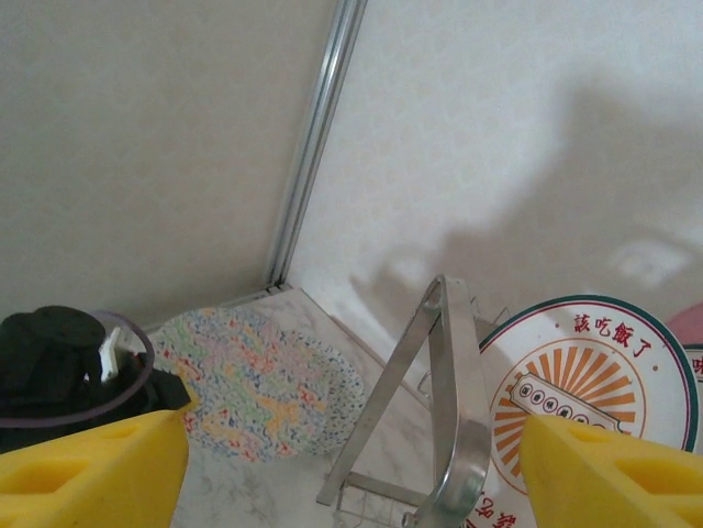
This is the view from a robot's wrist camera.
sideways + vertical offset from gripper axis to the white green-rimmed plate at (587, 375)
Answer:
Shift 154mm right and 112mm down.
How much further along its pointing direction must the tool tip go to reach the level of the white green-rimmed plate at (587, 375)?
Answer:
160mm or so.
